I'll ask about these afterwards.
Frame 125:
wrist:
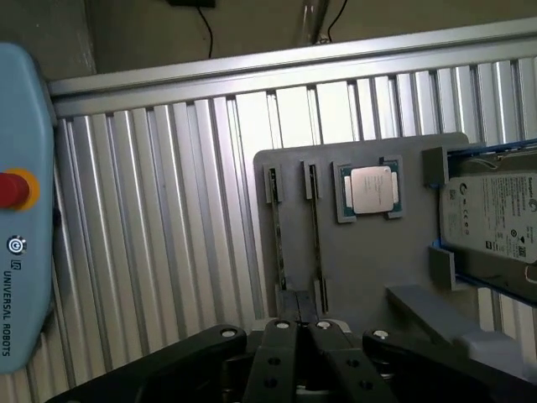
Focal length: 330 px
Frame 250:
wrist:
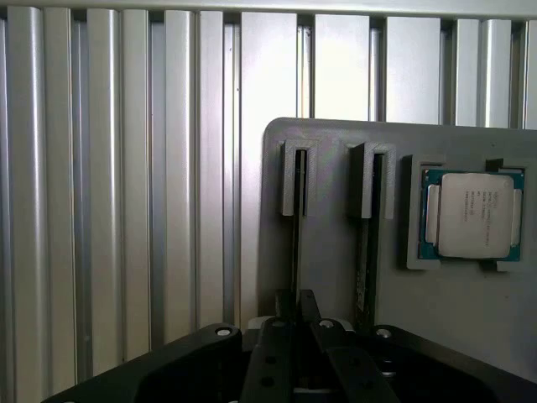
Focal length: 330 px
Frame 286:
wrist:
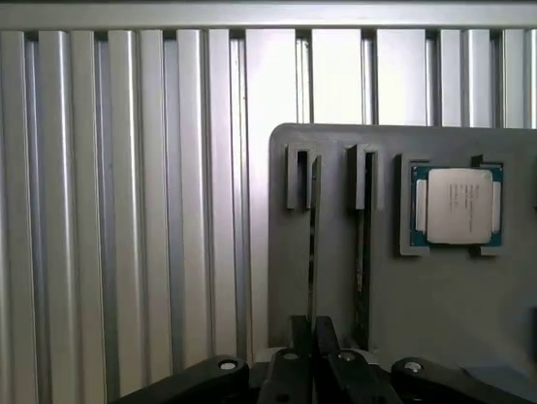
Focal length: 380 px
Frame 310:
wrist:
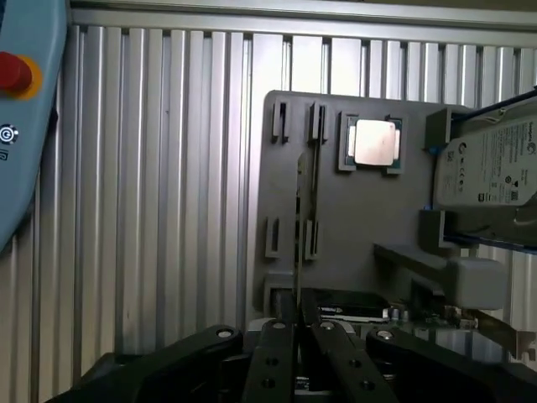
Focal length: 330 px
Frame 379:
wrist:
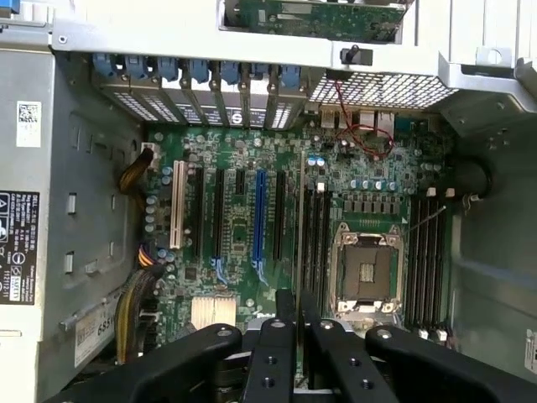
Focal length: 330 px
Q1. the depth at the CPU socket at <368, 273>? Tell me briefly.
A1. Somewhere near 34.9 centimetres.

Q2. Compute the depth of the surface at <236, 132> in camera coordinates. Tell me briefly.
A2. 34.2 centimetres from the camera.

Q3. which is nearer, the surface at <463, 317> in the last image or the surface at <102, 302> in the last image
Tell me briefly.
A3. The surface at <102, 302> in the last image, it seems.

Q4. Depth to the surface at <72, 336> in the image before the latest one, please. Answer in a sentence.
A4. The surface at <72, 336> in the image before the latest one sits about 31.6 centimetres away.

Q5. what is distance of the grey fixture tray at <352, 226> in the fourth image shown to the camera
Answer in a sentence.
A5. Its depth is about 32.3 centimetres.

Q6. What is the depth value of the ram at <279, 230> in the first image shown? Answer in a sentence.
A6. It's about 31.8 centimetres away.

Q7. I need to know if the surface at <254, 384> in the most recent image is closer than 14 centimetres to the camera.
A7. Yes.

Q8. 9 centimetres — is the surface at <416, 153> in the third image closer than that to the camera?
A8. No.

